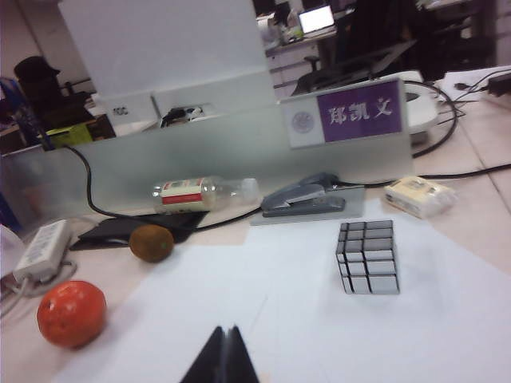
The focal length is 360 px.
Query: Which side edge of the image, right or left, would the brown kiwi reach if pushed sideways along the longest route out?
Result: right
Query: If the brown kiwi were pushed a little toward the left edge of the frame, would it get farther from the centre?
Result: yes
